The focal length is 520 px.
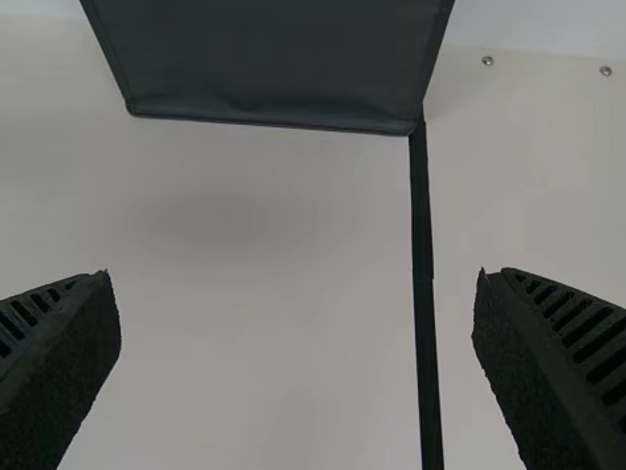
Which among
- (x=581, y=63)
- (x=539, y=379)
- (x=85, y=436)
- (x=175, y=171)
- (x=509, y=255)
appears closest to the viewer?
(x=539, y=379)

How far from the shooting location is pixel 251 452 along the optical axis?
0.394 meters

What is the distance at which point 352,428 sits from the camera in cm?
40.4

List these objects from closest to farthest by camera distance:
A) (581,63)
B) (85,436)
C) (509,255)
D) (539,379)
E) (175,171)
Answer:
(539,379) → (85,436) → (509,255) → (175,171) → (581,63)

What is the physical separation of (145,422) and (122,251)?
151 millimetres

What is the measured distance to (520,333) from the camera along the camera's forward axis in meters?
0.089

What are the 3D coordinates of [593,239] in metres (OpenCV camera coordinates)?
(0.268, 0.004, 0.486)

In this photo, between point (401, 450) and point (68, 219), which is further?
point (68, 219)

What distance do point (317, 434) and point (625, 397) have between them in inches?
14.05

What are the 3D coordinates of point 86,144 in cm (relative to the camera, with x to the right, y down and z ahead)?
(-22.1, -8.8, 51.9)

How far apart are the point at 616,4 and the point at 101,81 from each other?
1.785 feet

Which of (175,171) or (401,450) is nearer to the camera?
(401,450)

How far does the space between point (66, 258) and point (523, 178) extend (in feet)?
1.431

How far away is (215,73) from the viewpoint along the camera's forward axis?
488 millimetres

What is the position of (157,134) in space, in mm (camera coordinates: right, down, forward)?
(-154, -99, 527)

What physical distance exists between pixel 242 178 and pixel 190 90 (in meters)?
0.099

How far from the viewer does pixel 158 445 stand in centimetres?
39.4

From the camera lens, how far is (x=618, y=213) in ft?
1.643

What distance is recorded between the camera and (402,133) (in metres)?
0.533

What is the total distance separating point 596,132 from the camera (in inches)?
21.49

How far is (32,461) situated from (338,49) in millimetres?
425

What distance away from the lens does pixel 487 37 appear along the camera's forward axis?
23.09 inches

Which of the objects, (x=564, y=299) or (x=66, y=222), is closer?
(x=564, y=299)
